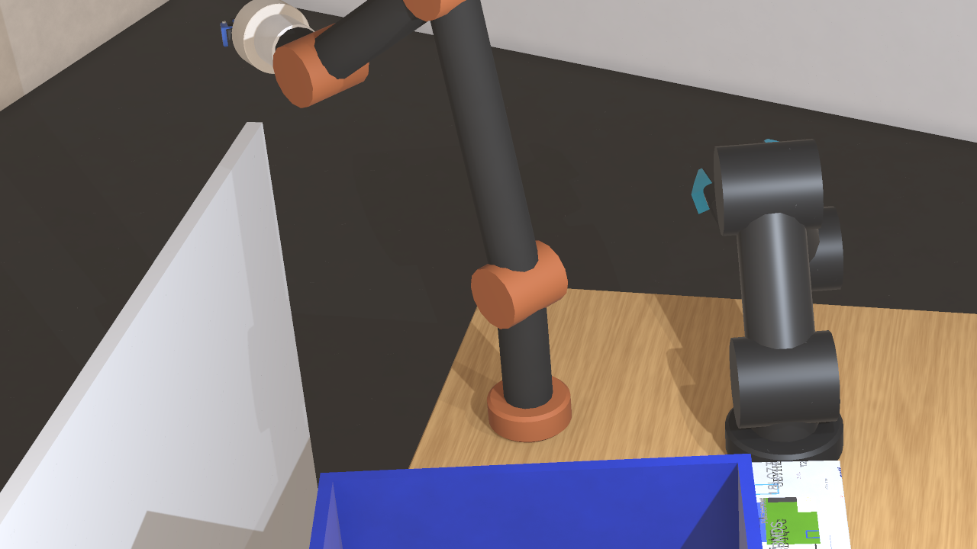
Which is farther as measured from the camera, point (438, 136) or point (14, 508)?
point (438, 136)

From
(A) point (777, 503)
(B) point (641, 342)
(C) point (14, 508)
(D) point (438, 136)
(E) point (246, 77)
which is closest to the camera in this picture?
(C) point (14, 508)

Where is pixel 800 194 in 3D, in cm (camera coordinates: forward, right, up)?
(226.8, 32.8, 8.5)

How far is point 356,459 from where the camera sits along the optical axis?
368.9 centimetres

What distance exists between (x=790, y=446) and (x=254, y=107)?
106.83 inches

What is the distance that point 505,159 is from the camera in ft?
7.401

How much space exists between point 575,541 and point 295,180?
2.575 m

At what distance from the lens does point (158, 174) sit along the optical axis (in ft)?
15.053

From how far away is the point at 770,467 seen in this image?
2233 millimetres

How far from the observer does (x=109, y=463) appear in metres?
2.245

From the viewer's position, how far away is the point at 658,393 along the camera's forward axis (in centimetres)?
245.5

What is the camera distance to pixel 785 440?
230.2cm

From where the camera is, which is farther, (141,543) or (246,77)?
(246,77)

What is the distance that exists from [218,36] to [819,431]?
10.112ft

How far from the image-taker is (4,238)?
173.73 inches

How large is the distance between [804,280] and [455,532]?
1.656 ft

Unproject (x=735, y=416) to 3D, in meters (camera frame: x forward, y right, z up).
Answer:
(2.328, 0.266, -0.154)

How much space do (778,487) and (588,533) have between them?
27.0cm

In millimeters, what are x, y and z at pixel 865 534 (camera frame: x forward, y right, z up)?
(2218, 388, -268)

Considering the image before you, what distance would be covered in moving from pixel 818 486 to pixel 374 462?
5.157ft

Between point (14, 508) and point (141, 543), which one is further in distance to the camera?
point (141, 543)

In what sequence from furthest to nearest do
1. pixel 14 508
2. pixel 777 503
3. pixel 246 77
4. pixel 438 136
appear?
pixel 246 77
pixel 438 136
pixel 777 503
pixel 14 508

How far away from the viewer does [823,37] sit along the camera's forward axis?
14.769 feet
